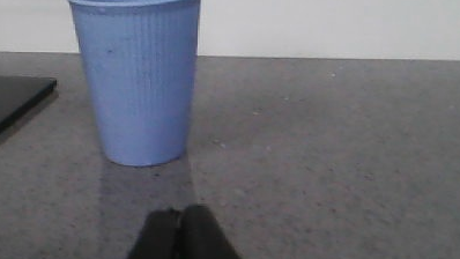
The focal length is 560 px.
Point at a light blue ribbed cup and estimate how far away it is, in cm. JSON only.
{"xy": [136, 26], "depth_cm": 30.5}
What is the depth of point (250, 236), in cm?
28.1
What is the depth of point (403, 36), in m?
0.530
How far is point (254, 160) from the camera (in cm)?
35.7
